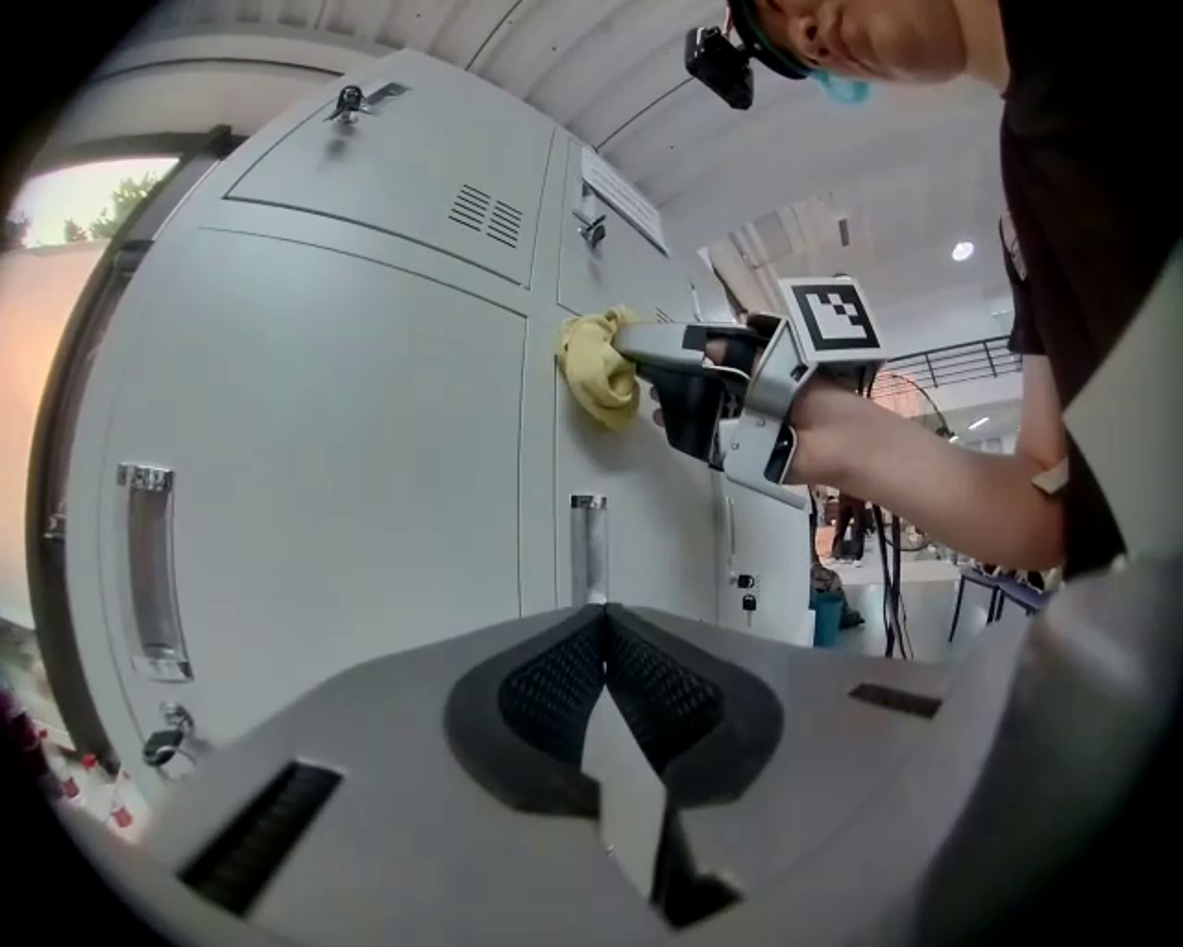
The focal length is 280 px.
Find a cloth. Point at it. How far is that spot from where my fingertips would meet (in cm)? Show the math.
Where the fingertips would meet: at (614, 601), depth ≈ 11.0 cm
Cloth: at (597, 365), depth ≈ 19.3 cm
Forward = object depth - fingertip depth = 19.3 - 11.0 = 8.3 cm
Right of the fingertips ≈ -0.6 cm
Down from the fingertips ≈ -13.1 cm
Total distance = √(forward² + right² + down²) = √(8.3² + (-0.6)² + (-13.1)²) = 15.5 cm
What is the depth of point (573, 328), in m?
0.210
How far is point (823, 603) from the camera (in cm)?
141.6
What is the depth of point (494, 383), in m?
0.190
